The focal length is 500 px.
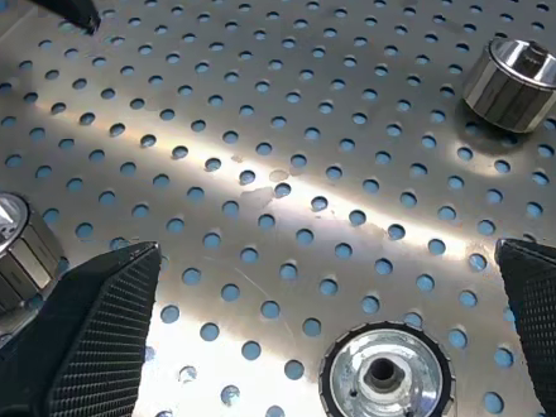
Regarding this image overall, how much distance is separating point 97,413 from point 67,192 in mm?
147

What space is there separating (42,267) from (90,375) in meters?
0.11

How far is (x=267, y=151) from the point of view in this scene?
0.21 meters

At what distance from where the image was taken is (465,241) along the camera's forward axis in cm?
19.5

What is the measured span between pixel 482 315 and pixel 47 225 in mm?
165

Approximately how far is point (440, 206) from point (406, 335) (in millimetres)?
71

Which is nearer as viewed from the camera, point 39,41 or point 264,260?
point 264,260

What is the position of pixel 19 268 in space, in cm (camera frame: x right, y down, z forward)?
(-8.3, 1.9, 16.0)

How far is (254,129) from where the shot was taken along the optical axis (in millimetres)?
219

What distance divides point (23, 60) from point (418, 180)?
0.19 metres

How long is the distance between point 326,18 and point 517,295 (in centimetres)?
19.9

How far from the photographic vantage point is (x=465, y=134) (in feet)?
0.73

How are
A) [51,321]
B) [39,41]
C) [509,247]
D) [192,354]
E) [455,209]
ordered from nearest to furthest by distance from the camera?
1. [51,321]
2. [509,247]
3. [192,354]
4. [455,209]
5. [39,41]

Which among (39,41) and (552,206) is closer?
(552,206)

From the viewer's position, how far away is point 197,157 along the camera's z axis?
0.21 m

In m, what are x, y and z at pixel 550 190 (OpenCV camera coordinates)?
(0.113, -0.008, 0.208)

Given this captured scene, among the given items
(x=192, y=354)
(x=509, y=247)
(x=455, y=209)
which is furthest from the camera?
(x=455, y=209)

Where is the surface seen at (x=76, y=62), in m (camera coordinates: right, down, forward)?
(-0.096, -0.070, 0.237)

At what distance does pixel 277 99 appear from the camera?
0.23 m

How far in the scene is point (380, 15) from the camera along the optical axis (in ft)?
0.86

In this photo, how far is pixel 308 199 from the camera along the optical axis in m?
0.20

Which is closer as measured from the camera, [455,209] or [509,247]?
[509,247]

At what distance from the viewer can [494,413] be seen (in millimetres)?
163
